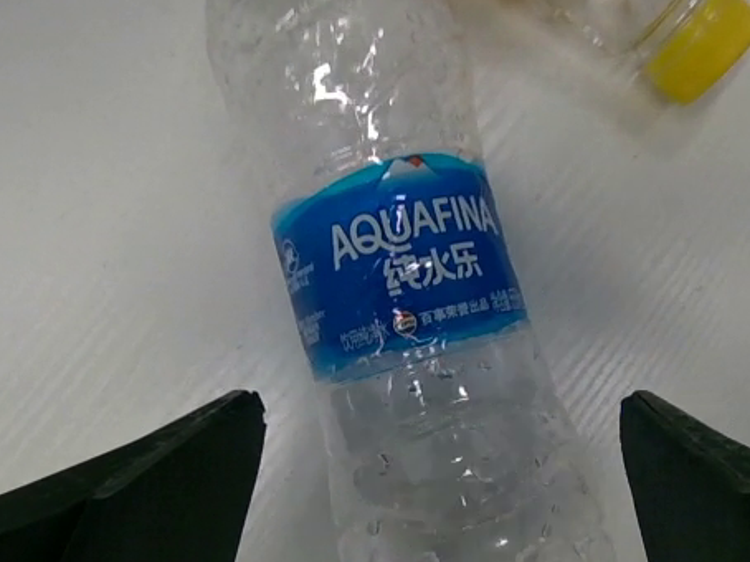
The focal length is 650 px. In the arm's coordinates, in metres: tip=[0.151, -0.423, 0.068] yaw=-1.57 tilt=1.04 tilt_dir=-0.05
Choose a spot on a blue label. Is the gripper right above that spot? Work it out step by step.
Blue label: at (393, 258)
Going straight down, the gripper lands at: (441, 403)
Gap right in the image ≈ -0.011 m
Gap up in the image ≈ 0.031 m
Image right, in the arm's axes = (cos(yaw), sin(yaw)) = (cos(-1.57), sin(-1.57)) = (0.001, -1.000)
Image up, in the arm's axes = (-sin(yaw), cos(yaw)) = (1.000, 0.001)
Move = gap right * image right + gap up * image up = -0.011 * (0.001, -1.000) + 0.031 * (1.000, 0.001) = (0.031, 0.011) m
Target = tip + move = (0.151, -0.423) + (0.031, 0.011) = (0.182, -0.412) m
Distance to move = sqrt(0.031^2 + 0.011^2) = 0.033 m
Lined up (within 0.02 m)? 0.033 >= 0.02, so no
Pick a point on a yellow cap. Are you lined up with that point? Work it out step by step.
Yellow cap: at (711, 42)
Going straight down, the gripper lands at: (441, 403)
Gap right in the image ≈ 0.077 m
Gap up in the image ≈ 0.103 m
Image right, in the arm's axes = (cos(yaw), sin(yaw)) = (cos(-1.57), sin(-1.57)) = (0.001, -1.000)
Image up, in the arm's axes = (-sin(yaw), cos(yaw)) = (1.000, 0.001)
Move = gap right * image right + gap up * image up = 0.077 * (0.001, -1.000) + 0.103 * (1.000, 0.001) = (0.103, -0.077) m
Target = tip + move = (0.151, -0.423) + (0.103, -0.077) = (0.254, -0.500) m
Distance to move = sqrt(0.103^2 + (-0.077)^2) = 0.129 m
Lined up (within 0.02 m)? 0.129 >= 0.02, so no
